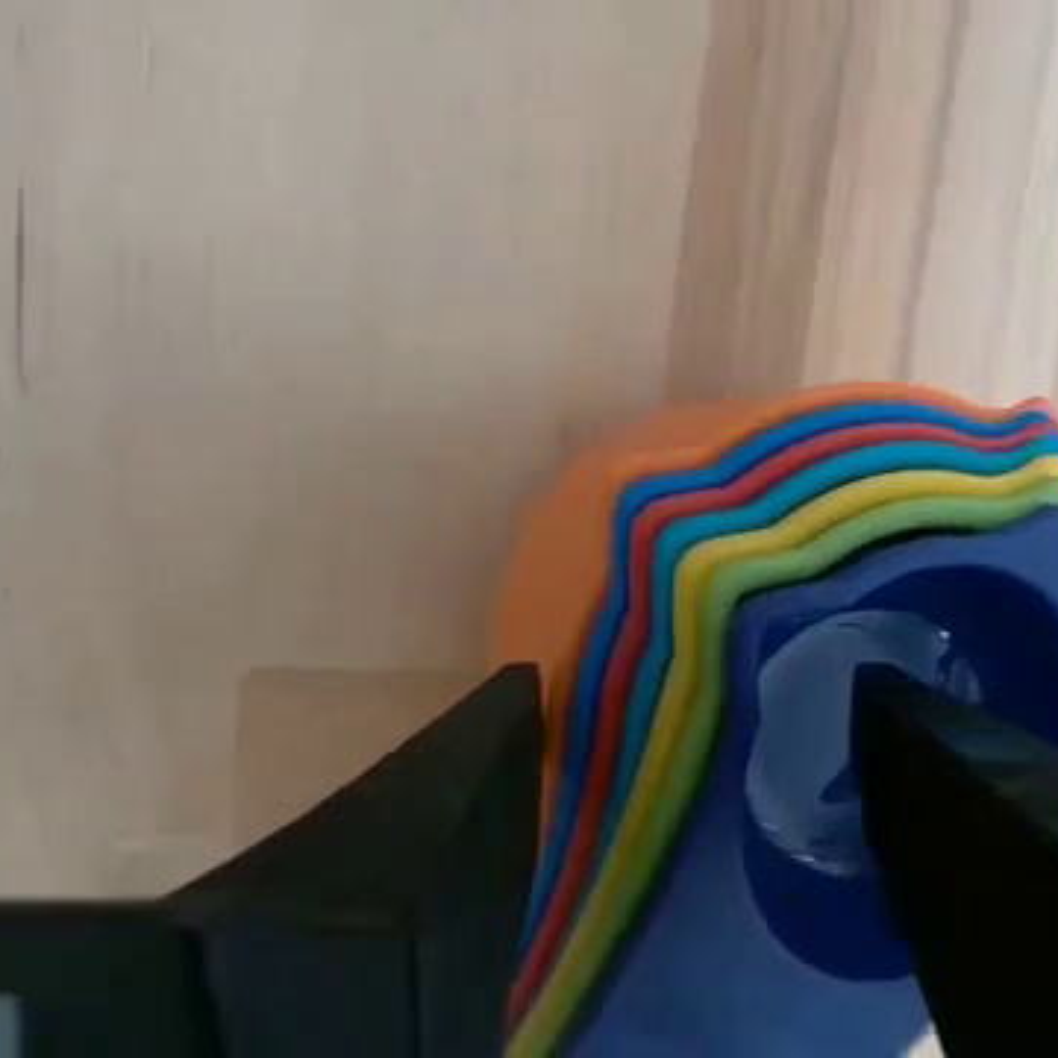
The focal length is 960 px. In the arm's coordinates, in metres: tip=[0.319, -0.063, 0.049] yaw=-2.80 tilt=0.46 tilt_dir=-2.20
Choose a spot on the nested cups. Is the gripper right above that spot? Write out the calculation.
Nested cups: at (671, 636)
Spot straight below the gripper: (710, 697)
Offset right in the picture ≈ -0.009 m
Offset up in the picture ≈ 0.008 m
Picture right, in the arm's axes = (cos(yaw), sin(yaw)) = (cos(-2.80), sin(-2.80)) = (-0.942, -0.335)
Picture up, in the arm's axes = (-sin(yaw), cos(yaw)) = (0.335, -0.942)
Move = offset right × picture right + offset up × picture up = -0.009 × (-0.942, -0.335) + 0.008 × (0.335, -0.942) = (0.011, -0.005) m
Target = tip + move = (0.319, -0.063) + (0.011, -0.005) = (0.330, -0.068) m
Distance to move = √(0.011² + (-0.005)²) = 0.012 m
Lined up (within 0.02 m)? 0.012 < 0.02, so yes
